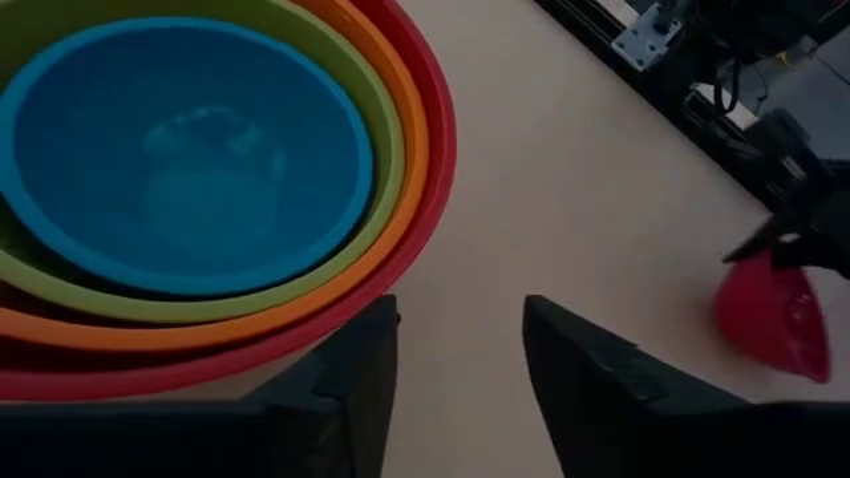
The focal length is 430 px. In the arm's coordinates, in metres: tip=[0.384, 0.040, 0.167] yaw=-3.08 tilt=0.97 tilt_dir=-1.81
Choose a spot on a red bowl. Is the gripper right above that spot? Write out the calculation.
Red bowl: at (768, 316)
Where the gripper would land: (329, 423)
Error right in the image ~ 0.325 m
Error up in the image ~ 0.089 m
Image right, in the arm's axes = (cos(yaw), sin(yaw)) = (cos(-3.08), sin(-3.08)) = (-0.998, -0.062)
Image up, in the arm's axes = (-sin(yaw), cos(yaw)) = (0.062, -0.998)
Move = error right * image right + error up * image up = 0.325 * (-0.998, -0.062) + 0.089 * (0.062, -0.998) = (-0.319, -0.109) m
Target = tip + move = (0.384, 0.040) + (-0.319, -0.109) = (0.065, -0.069) m
Length of the move = sqrt((-0.319)**2 + (-0.109)**2) = 0.337 m
Lined up (within 0.02 m)? 0.337 >= 0.02, so no
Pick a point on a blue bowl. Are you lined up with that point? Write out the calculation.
Blue bowl: at (187, 152)
Where the gripper would land: (329, 423)
Error right in the image ~ -0.108 m
Error up in the image ~ 0.134 m
Image right, in the arm's axes = (cos(yaw), sin(yaw)) = (cos(-3.08), sin(-3.08)) = (-0.998, -0.062)
Image up, in the arm's axes = (-sin(yaw), cos(yaw)) = (0.062, -0.998)
Move = error right * image right + error up * image up = -0.108 * (-0.998, -0.062) + 0.134 * (0.062, -0.998) = (0.116, -0.127) m
Target = tip + move = (0.384, 0.040) + (0.116, -0.127) = (0.500, -0.087) m
Length of the move = sqrt(0.116**2 + (-0.127)**2) = 0.172 m
Lined up (within 0.02 m)? 0.172 >= 0.02, so no
